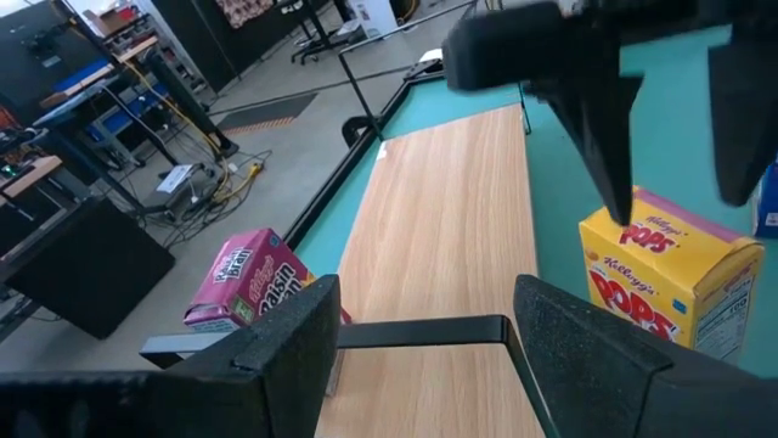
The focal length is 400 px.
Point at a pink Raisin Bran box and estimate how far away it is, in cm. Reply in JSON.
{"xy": [258, 274], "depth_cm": 25.8}
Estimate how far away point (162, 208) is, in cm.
298.0
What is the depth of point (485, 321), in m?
0.141
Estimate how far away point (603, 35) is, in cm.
13.9
